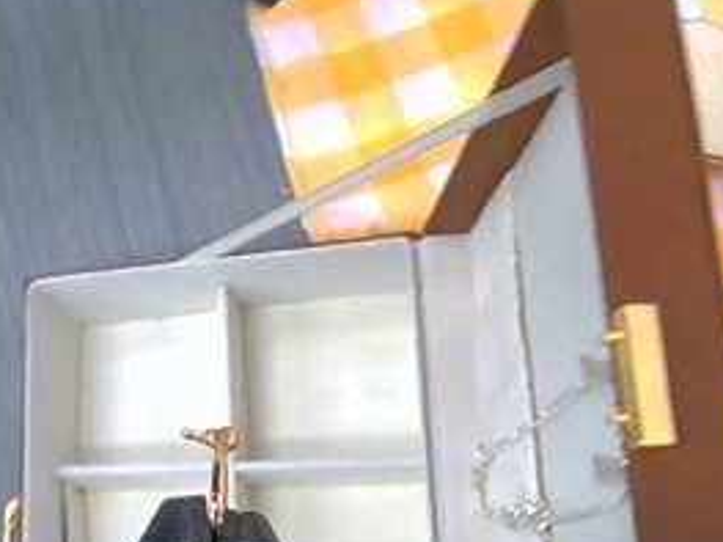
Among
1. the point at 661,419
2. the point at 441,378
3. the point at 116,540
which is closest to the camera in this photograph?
the point at 661,419

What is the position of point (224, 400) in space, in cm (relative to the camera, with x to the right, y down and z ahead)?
(-6.0, 5.6, 46.1)

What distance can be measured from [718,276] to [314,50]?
1.054ft

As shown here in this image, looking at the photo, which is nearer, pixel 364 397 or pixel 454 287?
pixel 454 287

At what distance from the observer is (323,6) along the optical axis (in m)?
0.551

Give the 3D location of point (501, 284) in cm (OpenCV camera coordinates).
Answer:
(4.9, 0.6, 39.4)

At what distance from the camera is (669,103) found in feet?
0.900

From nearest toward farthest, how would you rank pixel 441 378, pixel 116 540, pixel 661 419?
pixel 661 419 < pixel 441 378 < pixel 116 540

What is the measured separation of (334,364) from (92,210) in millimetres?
151

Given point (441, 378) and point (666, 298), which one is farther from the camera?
point (441, 378)

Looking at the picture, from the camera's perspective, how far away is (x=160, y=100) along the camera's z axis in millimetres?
550

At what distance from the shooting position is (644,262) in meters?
0.257

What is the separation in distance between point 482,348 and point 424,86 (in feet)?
0.550

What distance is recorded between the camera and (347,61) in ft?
1.764

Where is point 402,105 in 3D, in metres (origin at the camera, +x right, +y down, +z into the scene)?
(0.018, -0.076, 0.525)

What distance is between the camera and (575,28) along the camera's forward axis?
0.921 ft

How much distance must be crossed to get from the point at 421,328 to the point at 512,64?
126mm

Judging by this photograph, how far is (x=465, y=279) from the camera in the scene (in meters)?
0.430

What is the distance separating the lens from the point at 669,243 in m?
0.259

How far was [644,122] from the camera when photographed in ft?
0.892

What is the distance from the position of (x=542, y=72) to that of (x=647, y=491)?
0.143 metres

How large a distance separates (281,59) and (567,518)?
0.972 ft

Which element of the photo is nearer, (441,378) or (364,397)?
(441,378)
